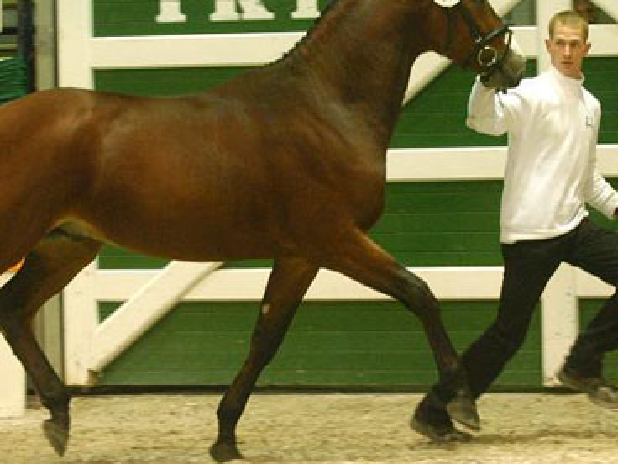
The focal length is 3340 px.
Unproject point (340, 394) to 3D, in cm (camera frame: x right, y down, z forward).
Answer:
(15, 79, 1622)

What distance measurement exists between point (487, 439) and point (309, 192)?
149cm

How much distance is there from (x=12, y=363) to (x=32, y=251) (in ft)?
5.93

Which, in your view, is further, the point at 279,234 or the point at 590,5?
the point at 590,5

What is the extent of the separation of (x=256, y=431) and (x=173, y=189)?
2004mm

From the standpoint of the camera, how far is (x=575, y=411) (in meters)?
15.1

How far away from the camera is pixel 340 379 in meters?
16.0

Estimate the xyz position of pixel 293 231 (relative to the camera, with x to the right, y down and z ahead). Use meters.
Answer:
(-0.06, 0.00, 13.05)

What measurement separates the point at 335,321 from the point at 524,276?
8.03ft

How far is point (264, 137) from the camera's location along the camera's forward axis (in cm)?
1309

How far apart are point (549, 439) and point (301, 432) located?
1286 millimetres

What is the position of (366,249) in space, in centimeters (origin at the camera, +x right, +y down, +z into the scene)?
(22, 7, 1287)

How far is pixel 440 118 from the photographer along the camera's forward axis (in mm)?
15674

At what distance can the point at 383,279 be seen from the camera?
12884mm

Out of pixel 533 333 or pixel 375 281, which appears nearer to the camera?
pixel 375 281

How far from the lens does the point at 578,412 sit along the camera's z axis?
593 inches

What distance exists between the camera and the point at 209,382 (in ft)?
52.8

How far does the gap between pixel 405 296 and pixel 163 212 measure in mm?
1011

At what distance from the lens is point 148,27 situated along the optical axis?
52.1ft

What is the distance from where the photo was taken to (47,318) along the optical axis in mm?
16155
